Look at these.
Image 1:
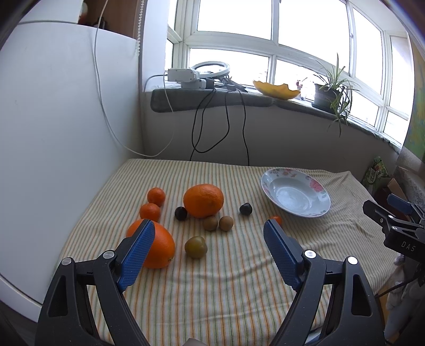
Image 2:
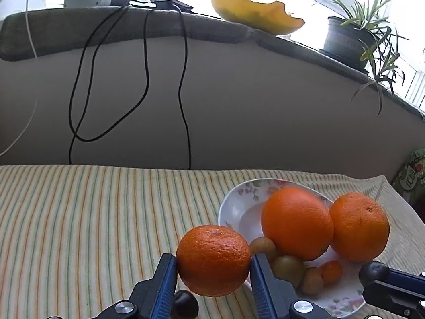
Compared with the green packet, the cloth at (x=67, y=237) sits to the left in the photo.
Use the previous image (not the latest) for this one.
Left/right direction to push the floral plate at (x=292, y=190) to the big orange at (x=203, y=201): left.
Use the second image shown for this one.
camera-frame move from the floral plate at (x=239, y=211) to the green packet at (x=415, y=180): 26.9 in right, 2.8 in up and 15.8 in forward
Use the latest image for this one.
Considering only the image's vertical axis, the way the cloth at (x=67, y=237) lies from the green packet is down.
